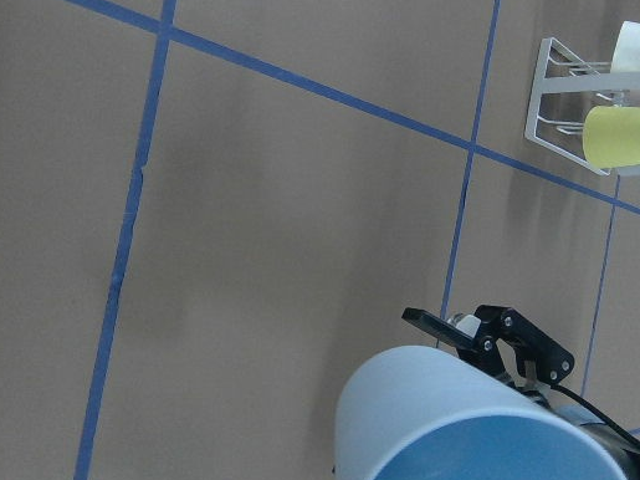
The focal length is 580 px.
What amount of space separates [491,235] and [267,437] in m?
0.373

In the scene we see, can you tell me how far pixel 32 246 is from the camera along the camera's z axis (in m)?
0.376

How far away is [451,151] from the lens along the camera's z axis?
2.136 feet

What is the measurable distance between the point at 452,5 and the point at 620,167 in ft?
0.976

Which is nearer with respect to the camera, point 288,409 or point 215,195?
point 215,195

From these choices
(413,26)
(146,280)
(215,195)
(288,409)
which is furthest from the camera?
(413,26)

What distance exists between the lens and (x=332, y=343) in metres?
0.567

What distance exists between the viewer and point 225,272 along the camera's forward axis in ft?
1.563

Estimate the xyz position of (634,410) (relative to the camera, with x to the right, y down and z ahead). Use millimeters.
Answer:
(581, 316, 1094)

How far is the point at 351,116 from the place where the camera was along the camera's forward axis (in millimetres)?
545

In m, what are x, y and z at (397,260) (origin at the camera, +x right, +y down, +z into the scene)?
(0.081, 0.022, 0.614)

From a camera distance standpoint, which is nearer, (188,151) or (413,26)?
(188,151)

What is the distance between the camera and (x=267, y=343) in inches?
20.28

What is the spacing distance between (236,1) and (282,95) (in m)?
0.083

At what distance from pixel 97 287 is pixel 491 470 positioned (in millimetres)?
292

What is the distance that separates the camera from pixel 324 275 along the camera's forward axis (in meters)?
0.549

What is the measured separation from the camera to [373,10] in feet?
1.796

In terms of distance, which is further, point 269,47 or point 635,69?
point 635,69

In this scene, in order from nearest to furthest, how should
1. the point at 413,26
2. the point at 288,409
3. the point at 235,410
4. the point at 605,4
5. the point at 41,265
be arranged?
1. the point at 41,265
2. the point at 235,410
3. the point at 288,409
4. the point at 413,26
5. the point at 605,4

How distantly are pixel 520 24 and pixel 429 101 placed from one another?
0.197m

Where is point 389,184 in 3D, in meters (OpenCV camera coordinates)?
(0.071, -0.057, 0.591)

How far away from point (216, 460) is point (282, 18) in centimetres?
37.9

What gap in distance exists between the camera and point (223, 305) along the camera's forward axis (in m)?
0.479
